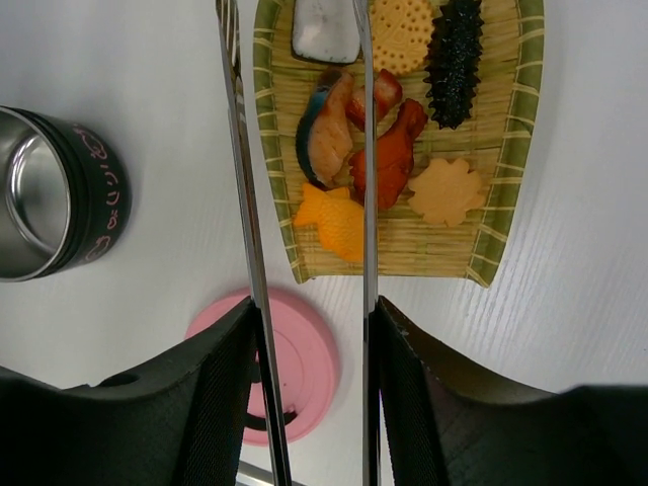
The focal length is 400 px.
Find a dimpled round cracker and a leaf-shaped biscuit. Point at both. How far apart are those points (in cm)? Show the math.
Dimpled round cracker: pixel (403, 30), depth ≈ 24.0 cm
Leaf-shaped biscuit: pixel (443, 189), depth ≈ 23.8 cm
Gap in the image plane ≈ 10.0 cm
Depth gap = 24.0 − 23.8 = 0.2 cm
Straight-line distance = √(gap in the image plane² + depth gap²) = √(10.0² + 0.2²) = 10.0 cm
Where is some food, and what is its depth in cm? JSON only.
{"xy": [393, 154], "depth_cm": 23.6}
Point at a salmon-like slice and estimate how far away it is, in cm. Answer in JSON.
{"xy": [325, 136], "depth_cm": 25.4}
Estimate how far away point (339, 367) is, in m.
0.299
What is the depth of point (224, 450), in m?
0.091
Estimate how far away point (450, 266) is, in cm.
25.0
